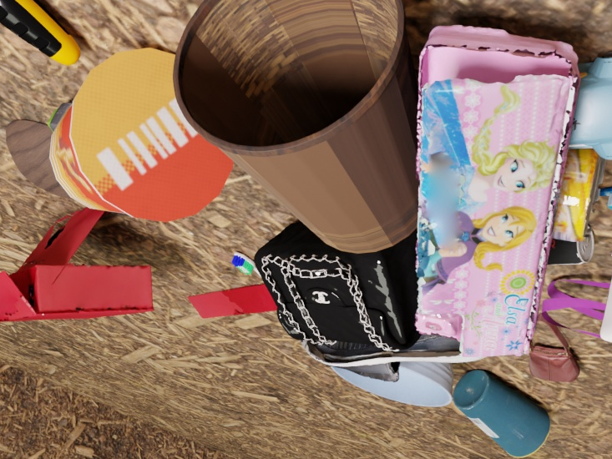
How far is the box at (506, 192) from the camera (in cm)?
46.6
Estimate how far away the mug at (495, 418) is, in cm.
100.1
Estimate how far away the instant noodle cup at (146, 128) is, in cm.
60.8
